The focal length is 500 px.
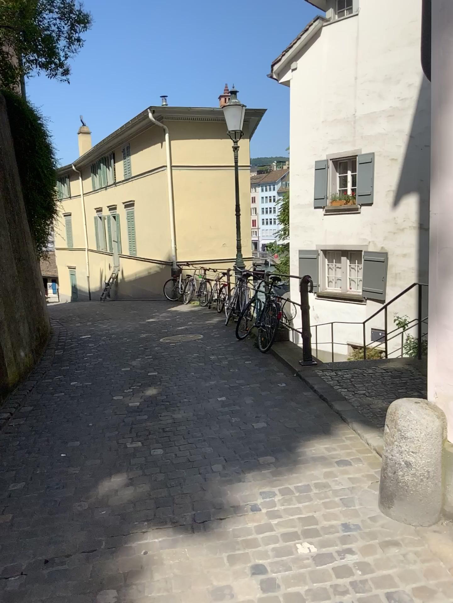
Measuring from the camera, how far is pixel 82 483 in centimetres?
305

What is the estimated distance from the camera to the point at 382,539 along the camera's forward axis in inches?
89.2

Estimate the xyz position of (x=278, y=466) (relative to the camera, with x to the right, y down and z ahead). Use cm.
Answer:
(31, 101, 305)

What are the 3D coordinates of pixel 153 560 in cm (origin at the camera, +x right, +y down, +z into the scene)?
(-33, 116, 224)

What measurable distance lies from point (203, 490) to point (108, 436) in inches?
48.8

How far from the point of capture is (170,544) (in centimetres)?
235

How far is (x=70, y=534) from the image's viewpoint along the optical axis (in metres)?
2.50

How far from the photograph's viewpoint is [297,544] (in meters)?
2.27

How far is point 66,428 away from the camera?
13.3 ft

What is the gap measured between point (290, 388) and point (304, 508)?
2139 mm

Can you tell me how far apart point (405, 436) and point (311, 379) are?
252cm

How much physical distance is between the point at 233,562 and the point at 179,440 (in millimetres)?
1493

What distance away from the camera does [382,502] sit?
248 cm

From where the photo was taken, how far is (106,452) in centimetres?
349

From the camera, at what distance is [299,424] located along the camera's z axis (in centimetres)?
373

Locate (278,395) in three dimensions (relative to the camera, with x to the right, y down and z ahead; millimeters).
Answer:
(453, 855, 4484)
